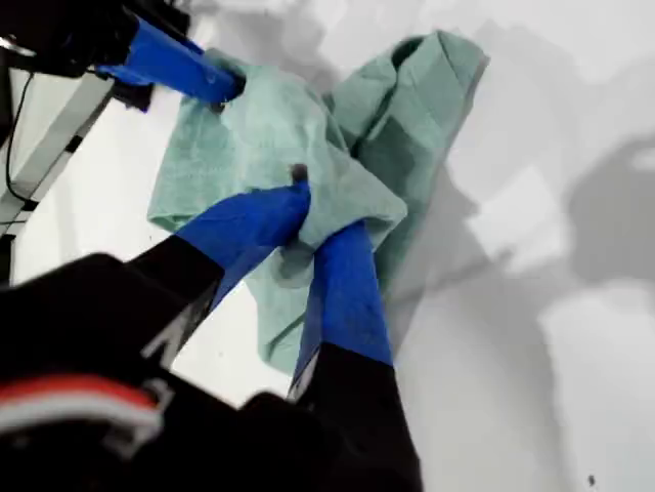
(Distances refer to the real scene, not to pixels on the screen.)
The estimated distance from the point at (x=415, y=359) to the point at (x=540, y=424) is 6.4 centimeters.
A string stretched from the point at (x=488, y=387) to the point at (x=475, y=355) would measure 1.6 centimeters.
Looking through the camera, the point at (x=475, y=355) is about 23.9 centimeters away.
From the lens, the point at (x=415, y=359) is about 25.7 centimeters away.
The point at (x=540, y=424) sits 21.6 centimeters from the camera.
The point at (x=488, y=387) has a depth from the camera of 23.2 centimeters.
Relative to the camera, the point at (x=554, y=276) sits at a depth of 22.8 centimeters.
